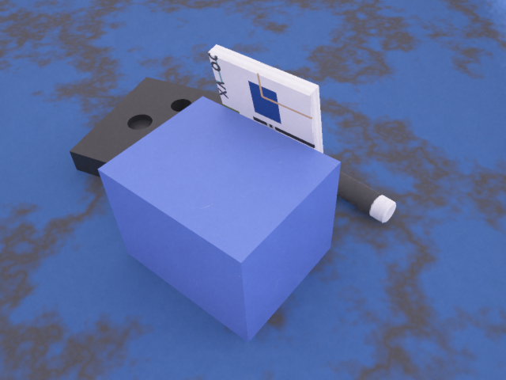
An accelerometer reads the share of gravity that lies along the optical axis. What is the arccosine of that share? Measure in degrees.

44

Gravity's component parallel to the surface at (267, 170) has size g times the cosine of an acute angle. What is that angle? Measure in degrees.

90

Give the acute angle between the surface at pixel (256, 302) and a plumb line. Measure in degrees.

0

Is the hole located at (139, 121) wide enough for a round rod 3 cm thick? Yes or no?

no

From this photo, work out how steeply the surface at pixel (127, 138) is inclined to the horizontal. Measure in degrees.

0

